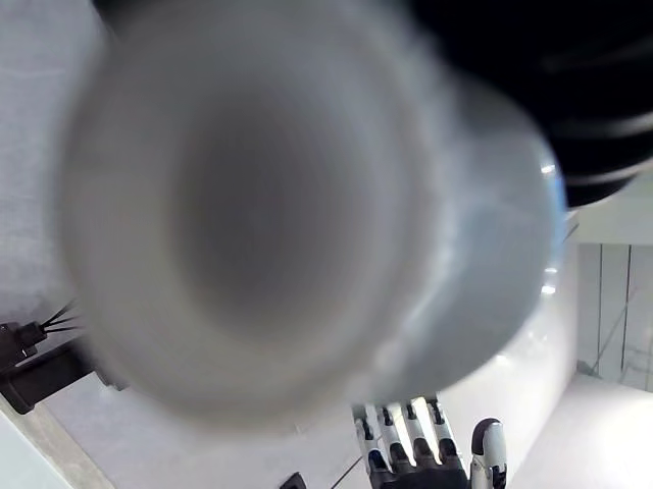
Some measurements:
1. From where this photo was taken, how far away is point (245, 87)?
The depth is 3.6 inches.
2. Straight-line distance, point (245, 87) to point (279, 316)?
I get 3.0 inches.
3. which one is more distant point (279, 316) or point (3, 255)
It would be point (3, 255).
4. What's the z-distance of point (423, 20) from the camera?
3.9 inches.
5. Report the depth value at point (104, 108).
3.7 inches or so.
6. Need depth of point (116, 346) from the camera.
Around 4.5 inches.
